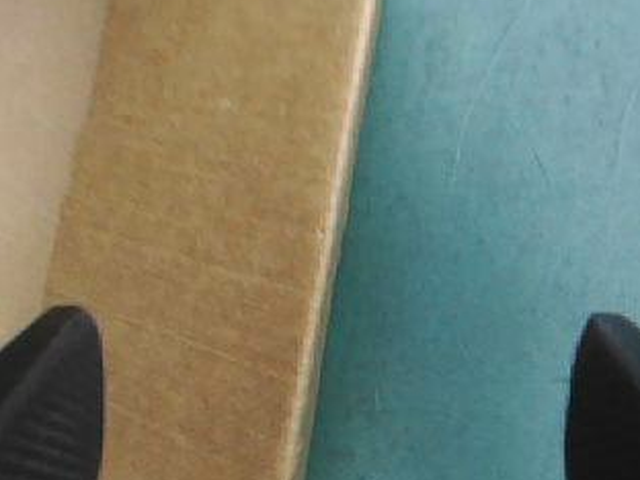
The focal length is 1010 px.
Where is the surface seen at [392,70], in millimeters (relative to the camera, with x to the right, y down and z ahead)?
(23, -53, 314)

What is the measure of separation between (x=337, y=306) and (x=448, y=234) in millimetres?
41

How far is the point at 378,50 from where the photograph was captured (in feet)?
1.030

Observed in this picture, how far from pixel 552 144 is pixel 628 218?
3.1 cm

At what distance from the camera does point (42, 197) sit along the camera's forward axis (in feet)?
1.056

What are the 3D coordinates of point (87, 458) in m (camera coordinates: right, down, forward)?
(-0.026, 0.024, 0.118)

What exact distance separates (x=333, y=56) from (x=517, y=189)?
0.389 ft

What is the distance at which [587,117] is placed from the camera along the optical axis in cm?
30.9

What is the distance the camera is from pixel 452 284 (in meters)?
0.313

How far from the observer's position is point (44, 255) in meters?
0.322

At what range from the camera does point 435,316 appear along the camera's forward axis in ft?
1.028

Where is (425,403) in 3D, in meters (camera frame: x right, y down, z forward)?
(0.032, 0.049, 0.314)

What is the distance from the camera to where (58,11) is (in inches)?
12.65

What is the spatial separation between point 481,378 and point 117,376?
0.118m

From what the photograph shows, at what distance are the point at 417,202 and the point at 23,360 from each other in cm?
21.9

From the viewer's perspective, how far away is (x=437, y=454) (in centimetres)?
31.4

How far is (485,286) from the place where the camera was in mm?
312

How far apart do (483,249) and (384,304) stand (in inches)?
1.36
